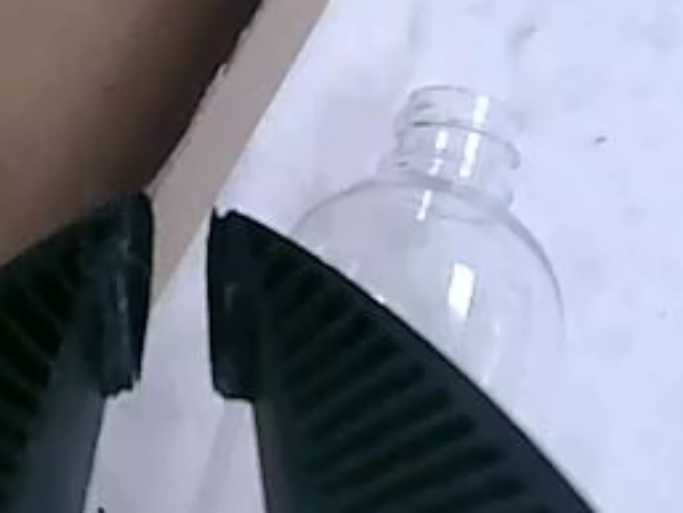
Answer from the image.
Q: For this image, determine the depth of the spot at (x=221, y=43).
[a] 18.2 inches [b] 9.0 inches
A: [b] 9.0 inches
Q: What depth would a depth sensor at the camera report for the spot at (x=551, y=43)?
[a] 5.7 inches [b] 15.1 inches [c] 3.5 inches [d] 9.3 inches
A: [d] 9.3 inches
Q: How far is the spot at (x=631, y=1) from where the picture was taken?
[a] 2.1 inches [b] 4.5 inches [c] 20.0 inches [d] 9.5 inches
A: [d] 9.5 inches
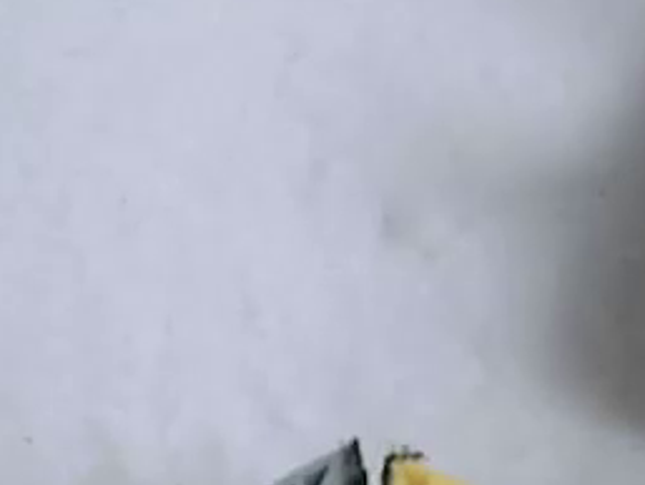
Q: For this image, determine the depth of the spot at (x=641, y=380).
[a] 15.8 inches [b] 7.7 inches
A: [b] 7.7 inches
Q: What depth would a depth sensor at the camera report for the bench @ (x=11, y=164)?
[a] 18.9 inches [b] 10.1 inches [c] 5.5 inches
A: [b] 10.1 inches
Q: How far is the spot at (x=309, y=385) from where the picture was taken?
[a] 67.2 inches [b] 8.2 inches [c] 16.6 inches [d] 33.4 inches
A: [b] 8.2 inches
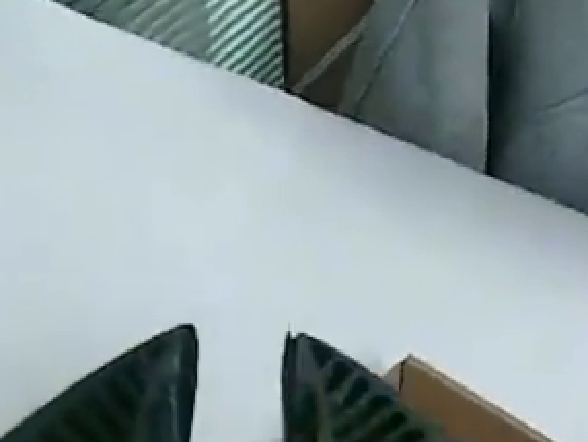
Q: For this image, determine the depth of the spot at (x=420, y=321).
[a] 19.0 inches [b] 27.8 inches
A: [a] 19.0 inches
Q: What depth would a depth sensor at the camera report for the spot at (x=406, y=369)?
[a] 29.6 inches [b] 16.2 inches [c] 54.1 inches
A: [b] 16.2 inches
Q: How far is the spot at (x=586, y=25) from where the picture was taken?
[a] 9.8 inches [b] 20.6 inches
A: [b] 20.6 inches
